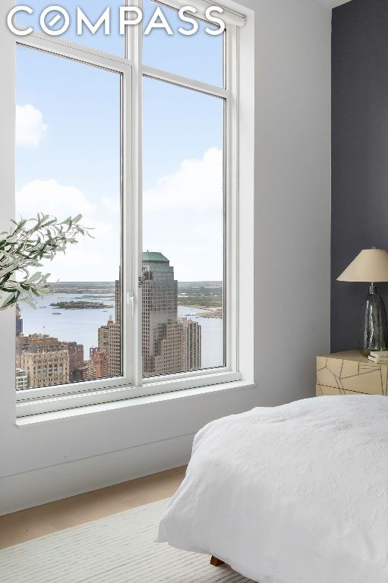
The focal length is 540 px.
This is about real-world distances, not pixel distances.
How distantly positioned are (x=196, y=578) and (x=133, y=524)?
1.63 feet

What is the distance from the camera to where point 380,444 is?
1634 millimetres

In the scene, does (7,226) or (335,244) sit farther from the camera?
(335,244)

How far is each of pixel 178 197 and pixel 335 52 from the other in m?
1.72

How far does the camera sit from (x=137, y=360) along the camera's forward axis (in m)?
3.07

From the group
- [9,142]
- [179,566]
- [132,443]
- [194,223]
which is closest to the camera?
[179,566]

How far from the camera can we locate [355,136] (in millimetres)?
3836

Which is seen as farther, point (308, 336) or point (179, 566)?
point (308, 336)

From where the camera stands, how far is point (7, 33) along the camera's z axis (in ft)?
8.09

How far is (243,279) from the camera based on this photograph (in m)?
3.56

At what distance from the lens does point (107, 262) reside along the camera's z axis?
3029 millimetres

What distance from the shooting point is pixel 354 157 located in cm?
384

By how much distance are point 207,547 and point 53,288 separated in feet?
5.27

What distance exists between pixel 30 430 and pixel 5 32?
182 cm

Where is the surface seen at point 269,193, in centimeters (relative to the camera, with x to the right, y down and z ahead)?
(49, -64, 358)

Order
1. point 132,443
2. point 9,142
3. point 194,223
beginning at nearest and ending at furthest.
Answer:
point 9,142, point 132,443, point 194,223

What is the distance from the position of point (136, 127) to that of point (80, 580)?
2270mm

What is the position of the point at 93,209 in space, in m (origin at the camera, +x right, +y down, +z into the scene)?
(-0.55, -0.45, 2.98)

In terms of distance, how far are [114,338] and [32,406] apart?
0.60 metres

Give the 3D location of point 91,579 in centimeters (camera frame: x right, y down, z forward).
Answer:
(-36, 101, 192)

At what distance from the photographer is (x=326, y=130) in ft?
13.0

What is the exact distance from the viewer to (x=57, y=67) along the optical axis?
2.81m

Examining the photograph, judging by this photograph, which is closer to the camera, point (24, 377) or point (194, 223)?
point (24, 377)
